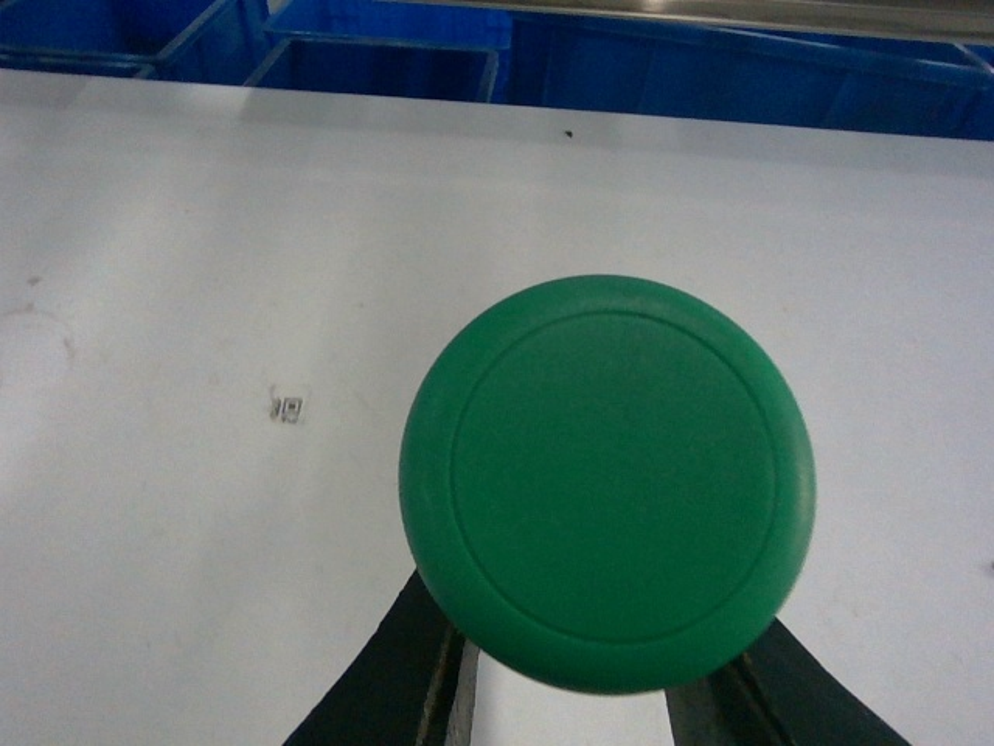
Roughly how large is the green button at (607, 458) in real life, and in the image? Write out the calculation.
Actual size ≈ 4.2 cm
Edge pixels: (607, 277), (607, 690)
Size in pixels = 690 − 277 = 413 px
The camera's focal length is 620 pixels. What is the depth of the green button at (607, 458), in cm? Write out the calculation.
Distance from the camera = focal length × actual size ÷ size in pixels = 620 × 4.2 ÷ 413 = 6.3 cm
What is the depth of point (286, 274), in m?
0.319
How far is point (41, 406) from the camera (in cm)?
27.4
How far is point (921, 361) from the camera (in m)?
0.303
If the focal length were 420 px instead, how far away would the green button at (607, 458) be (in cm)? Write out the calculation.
Distance from the camera = focal length × actual size ÷ size in pixels = 420 × 4.2 ÷ 413 = 4.3 cm
